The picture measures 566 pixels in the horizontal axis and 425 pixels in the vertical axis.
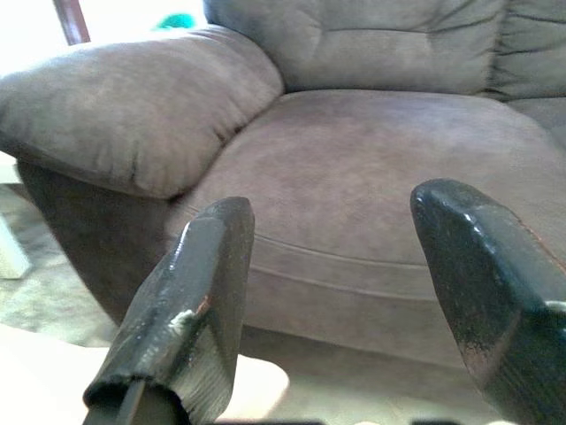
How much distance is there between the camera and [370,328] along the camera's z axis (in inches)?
16.58

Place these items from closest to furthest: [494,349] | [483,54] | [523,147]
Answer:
[494,349]
[523,147]
[483,54]

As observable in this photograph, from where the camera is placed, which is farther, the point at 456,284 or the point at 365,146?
the point at 365,146

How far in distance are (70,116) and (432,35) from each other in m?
0.69

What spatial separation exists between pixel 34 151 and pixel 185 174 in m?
0.16

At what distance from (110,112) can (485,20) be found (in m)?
0.74

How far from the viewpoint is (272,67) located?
2.554 feet

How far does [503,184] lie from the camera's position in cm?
40.9

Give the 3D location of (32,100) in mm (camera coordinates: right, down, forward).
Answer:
(-265, -111, 373)

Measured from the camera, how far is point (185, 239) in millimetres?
70

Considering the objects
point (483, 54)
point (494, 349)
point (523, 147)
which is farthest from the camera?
point (483, 54)

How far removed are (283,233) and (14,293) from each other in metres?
0.85

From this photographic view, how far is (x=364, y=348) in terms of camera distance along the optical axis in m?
0.45

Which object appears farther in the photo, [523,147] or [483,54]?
[483,54]

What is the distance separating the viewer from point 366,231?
39.4 cm

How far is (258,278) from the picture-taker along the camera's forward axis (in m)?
0.42

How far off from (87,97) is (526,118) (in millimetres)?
663

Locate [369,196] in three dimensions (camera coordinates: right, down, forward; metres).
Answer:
(0.099, -0.012, 0.411)

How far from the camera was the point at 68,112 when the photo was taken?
1.218 feet

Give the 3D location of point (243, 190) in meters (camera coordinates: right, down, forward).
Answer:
(-0.049, -0.019, 0.436)

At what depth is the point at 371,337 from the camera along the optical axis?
0.43m

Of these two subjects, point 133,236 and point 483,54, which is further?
point 483,54

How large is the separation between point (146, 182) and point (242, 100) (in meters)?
0.26
